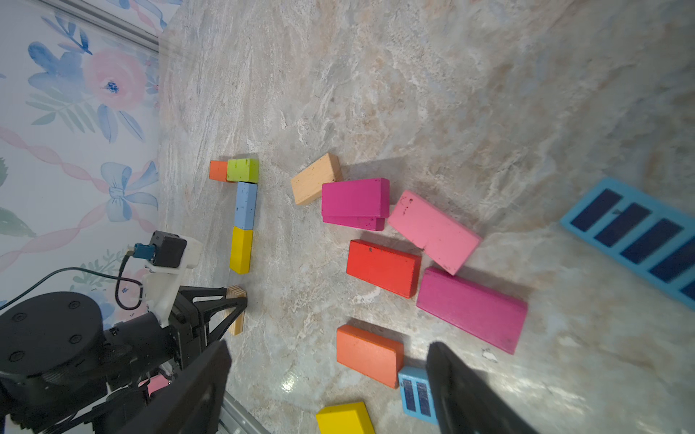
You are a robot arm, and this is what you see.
- the green block at x=242, y=169 depth: 34.0 cm.
- gap fingertips the orange block at x=373, y=354: 12.9 cm.
- the green block at x=242, y=169 lateral offset relative to the gripper: Left: 12.8 cm.
- the magenta block at x=488, y=314 forward separation from fingertips along the gripper's axis: 5.0 cm.
- the magenta block at x=488, y=314 L/R of the gripper: Right.
- lateral correction for the tan block at x=324, y=172: Left.
- approach-axis distance from the gripper tips to the tan block at x=324, y=172: 17.3 cm.
